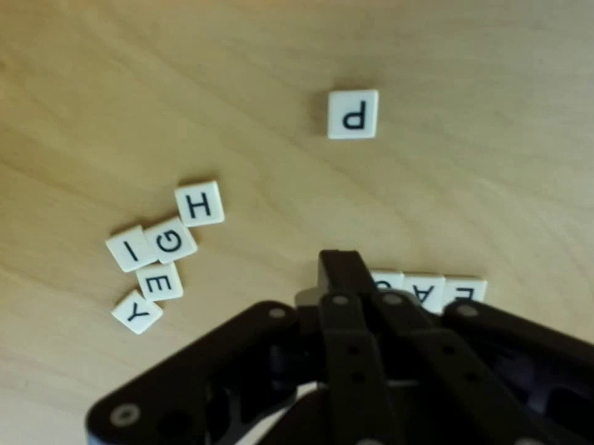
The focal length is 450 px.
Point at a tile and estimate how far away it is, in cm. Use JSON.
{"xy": [351, 104], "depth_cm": 17.9}
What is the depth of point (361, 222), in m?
0.20
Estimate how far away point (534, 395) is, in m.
0.11
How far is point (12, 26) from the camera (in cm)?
17.8
